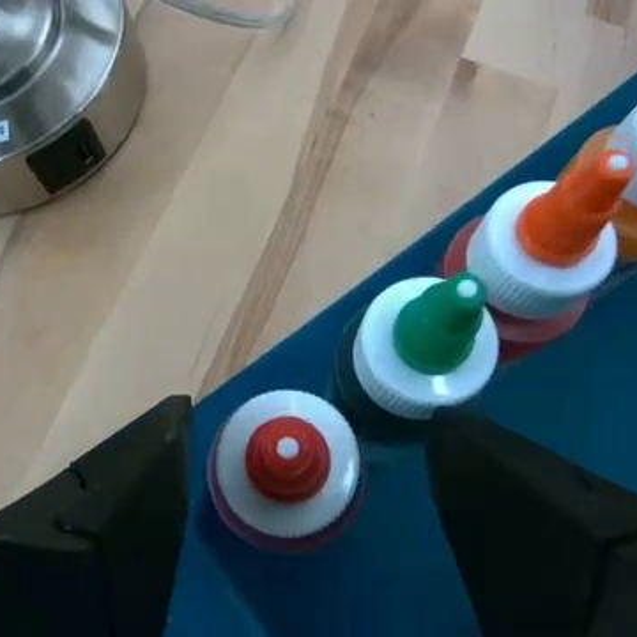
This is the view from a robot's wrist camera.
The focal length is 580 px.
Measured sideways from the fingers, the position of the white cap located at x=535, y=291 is 4.4 centimeters right.
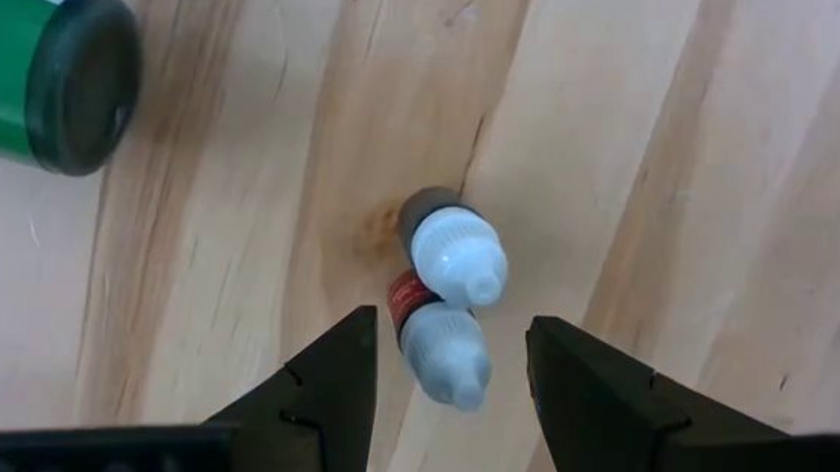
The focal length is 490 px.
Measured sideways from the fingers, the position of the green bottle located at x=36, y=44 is 7.0 centimeters left.
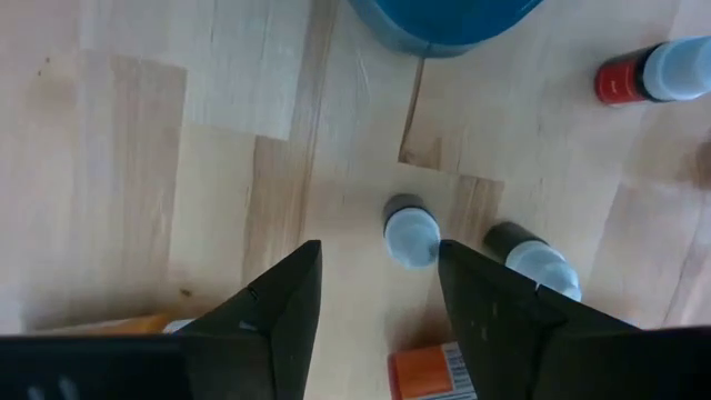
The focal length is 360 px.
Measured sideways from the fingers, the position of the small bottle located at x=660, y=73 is 8.0 centimeters right.
